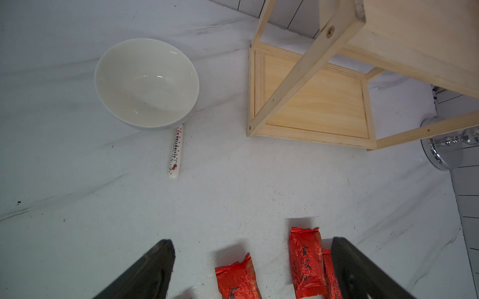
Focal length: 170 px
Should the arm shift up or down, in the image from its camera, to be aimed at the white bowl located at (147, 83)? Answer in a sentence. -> Move the hand up.
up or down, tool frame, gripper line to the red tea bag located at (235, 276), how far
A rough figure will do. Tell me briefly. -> 17 centimetres down in the wrist view.
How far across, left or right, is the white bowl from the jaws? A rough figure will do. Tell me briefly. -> Looks like 16 centimetres left.
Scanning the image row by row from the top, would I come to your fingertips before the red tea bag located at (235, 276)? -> Yes.
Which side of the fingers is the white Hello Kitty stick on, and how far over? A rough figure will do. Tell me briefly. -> About 11 centimetres left.
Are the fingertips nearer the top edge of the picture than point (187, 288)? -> Yes.
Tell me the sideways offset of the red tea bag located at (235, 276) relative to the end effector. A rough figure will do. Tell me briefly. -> Probably 2 centimetres left.
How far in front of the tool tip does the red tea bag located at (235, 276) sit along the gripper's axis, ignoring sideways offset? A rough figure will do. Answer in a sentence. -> I'd say 7 centimetres.
